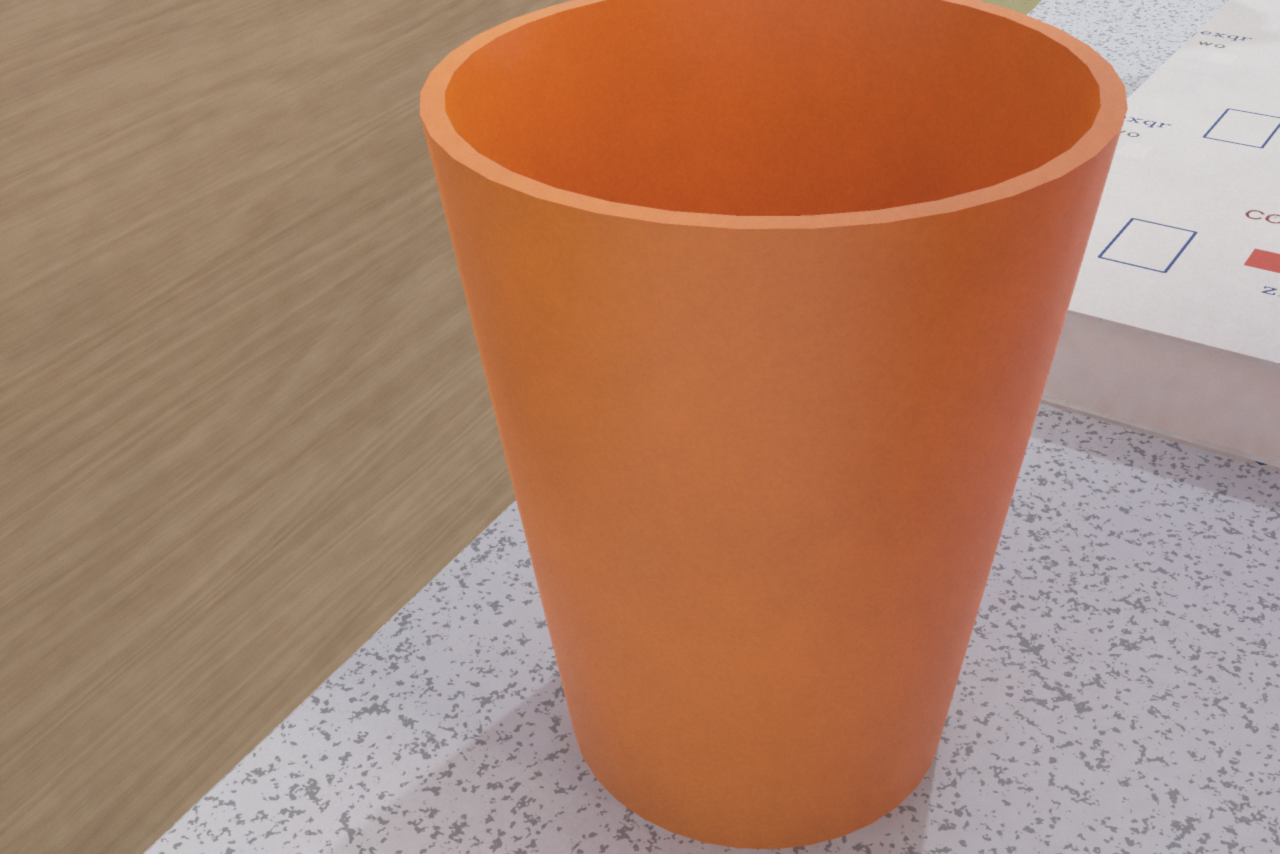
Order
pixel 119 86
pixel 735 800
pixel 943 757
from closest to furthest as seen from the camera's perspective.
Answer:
1. pixel 735 800
2. pixel 943 757
3. pixel 119 86

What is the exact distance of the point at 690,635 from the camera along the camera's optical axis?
0.605ft

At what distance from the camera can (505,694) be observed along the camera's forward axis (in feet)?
0.791

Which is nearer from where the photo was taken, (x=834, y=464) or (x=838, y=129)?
(x=834, y=464)

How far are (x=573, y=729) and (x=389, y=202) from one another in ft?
1.305

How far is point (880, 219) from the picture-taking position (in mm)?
144

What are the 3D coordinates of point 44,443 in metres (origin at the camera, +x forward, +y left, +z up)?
(0.466, 0.192, -0.005)

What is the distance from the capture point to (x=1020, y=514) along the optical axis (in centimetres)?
27.8

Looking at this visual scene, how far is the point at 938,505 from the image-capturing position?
0.175 meters

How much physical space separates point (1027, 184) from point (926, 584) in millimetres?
56

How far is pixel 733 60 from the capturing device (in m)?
0.217

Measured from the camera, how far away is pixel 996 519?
0.624 ft

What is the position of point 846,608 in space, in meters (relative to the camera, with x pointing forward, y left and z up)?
(0.180, -0.026, -0.023)

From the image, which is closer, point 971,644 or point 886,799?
point 886,799

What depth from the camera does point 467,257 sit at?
172 millimetres

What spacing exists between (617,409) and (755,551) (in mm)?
25
